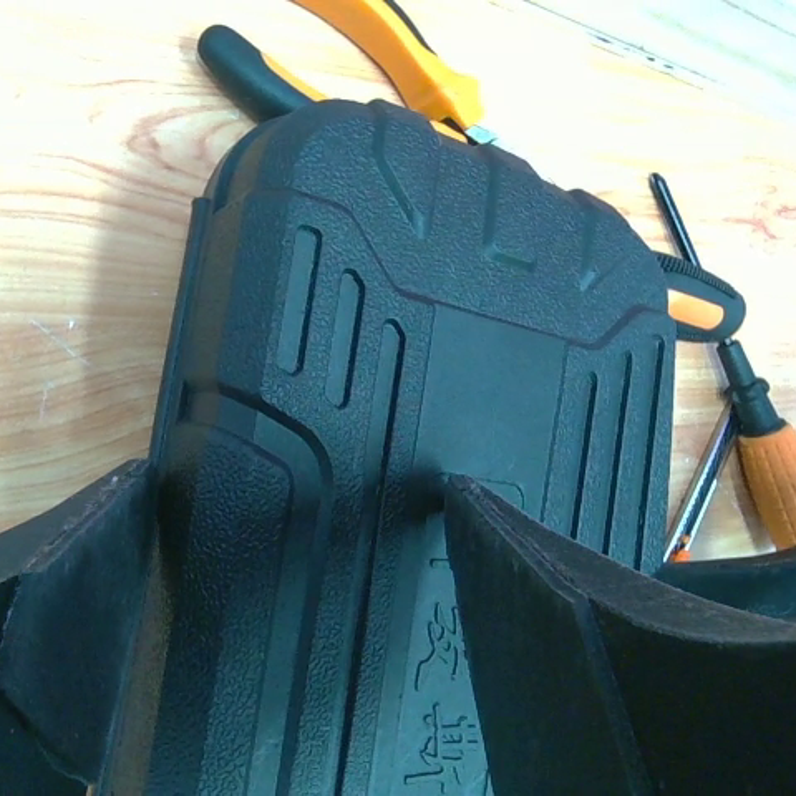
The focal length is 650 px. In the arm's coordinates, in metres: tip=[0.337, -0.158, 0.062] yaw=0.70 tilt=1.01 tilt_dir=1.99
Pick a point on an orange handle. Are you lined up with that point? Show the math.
Orange handle: pixel (783, 481)
Where the gripper would land if lowered vertically: (298, 484)
Error right in the picture ≈ 0.246 m
Error up in the picture ≈ -0.001 m
Picture right, in the arm's axes = (cos(yaw), sin(yaw)) = (cos(0.70), sin(0.70)) = (0.765, 0.644)
Picture up, in the arm's axes = (-sin(yaw), cos(yaw)) = (-0.644, 0.765)
Move = error right × picture right + error up × picture up = 0.246 × (0.765, 0.644) + (-0.001) × (-0.644, 0.765) = (0.189, 0.158) m
New position = tip + move = (0.337, -0.158) + (0.189, 0.158) = (0.526, 0.000) m
Length of the move = √(0.189² + 0.158²) = 0.246 m
Lined up (within 0.02 m)? 0.246 ≥ 0.02, so no
